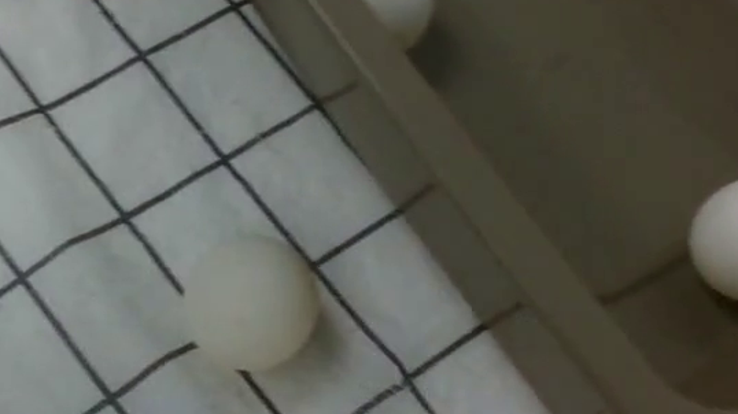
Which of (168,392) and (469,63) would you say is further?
(469,63)

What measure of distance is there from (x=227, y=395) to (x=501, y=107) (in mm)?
144

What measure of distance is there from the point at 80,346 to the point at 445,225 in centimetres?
11.5

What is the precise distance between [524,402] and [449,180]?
10.4 cm

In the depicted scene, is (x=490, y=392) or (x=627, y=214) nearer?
(x=490, y=392)

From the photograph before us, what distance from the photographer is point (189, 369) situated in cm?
36.9

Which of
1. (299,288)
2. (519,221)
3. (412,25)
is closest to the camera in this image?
(519,221)

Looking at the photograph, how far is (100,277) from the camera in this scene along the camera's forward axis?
37.6 centimetres

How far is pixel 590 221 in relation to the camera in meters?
0.423

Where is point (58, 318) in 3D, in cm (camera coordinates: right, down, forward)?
(-9.3, 3.4, 36.7)

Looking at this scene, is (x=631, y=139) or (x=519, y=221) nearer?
(x=519, y=221)

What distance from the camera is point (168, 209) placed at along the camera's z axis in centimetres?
39.3

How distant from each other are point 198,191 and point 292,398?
0.248 ft

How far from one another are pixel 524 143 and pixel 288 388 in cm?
12.4

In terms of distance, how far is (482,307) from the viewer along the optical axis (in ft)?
1.284

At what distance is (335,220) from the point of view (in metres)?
0.405

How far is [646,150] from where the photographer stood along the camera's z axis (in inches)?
17.42

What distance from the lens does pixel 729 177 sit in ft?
1.460

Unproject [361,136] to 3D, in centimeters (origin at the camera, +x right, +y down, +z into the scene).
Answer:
(-0.3, -2.3, 40.1)

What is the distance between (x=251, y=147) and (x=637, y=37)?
15.1cm

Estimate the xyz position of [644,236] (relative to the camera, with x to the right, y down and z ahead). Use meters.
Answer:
(0.091, 0.010, 0.425)

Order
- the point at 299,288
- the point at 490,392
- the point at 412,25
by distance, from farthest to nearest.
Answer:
the point at 412,25 → the point at 490,392 → the point at 299,288

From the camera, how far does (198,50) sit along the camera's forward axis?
1.393 ft
